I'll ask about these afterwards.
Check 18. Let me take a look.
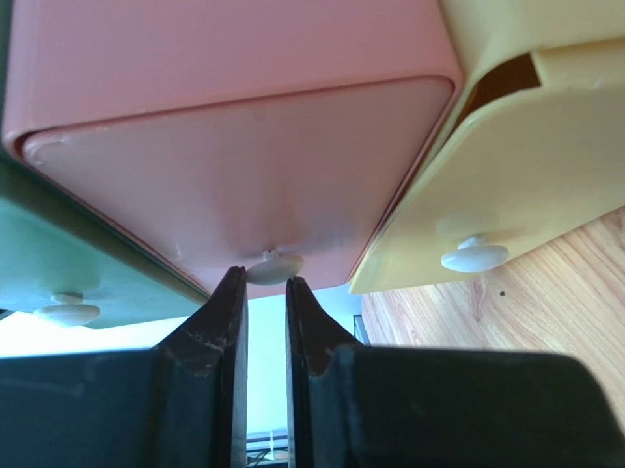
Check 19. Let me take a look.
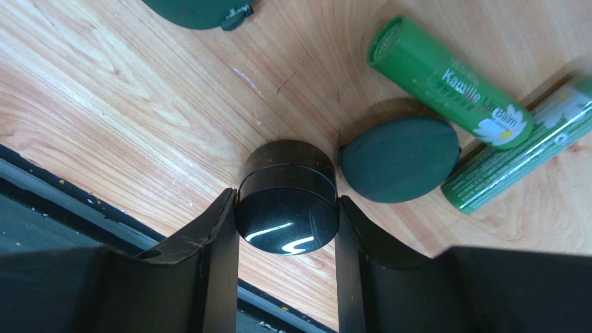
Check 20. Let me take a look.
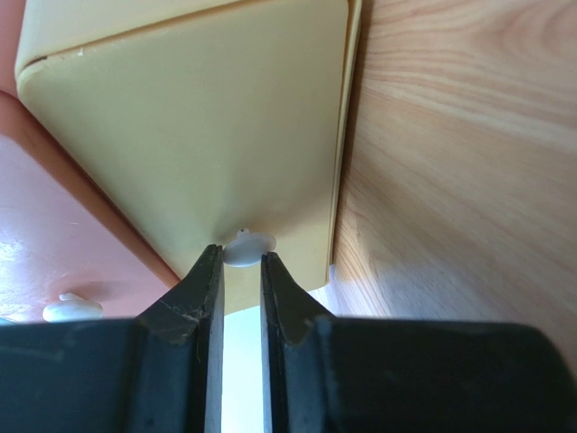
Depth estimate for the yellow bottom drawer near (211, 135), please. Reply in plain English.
99 mm from the camera.
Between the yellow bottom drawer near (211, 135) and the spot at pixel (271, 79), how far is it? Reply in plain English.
The distance is about 21 mm.
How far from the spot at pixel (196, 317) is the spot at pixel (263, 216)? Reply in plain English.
Somewhere around 64 mm.
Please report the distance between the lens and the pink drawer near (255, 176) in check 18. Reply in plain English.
That's 86 mm.
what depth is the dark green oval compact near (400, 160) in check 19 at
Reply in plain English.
Its depth is about 130 mm.
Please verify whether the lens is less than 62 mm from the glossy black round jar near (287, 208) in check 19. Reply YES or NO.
NO.
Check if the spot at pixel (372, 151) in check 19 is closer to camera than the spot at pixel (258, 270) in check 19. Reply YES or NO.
YES.
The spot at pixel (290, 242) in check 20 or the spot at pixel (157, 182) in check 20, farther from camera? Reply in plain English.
The spot at pixel (290, 242) in check 20.
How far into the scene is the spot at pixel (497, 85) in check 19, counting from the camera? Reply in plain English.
Estimated at 117 mm.
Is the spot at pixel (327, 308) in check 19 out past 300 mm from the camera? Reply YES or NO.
NO.
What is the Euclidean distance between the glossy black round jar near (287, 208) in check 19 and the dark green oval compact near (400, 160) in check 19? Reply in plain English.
Best guess: 54 mm.
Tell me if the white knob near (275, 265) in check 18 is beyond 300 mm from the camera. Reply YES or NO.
NO.
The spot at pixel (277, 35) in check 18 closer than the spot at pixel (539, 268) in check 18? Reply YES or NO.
YES.
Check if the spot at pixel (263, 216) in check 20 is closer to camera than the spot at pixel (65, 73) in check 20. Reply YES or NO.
NO.
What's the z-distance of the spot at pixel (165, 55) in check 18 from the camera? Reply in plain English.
About 65 mm.
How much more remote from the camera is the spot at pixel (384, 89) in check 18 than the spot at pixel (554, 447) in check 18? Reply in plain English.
36 mm behind.
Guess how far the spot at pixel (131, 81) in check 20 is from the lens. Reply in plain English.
Around 79 mm.
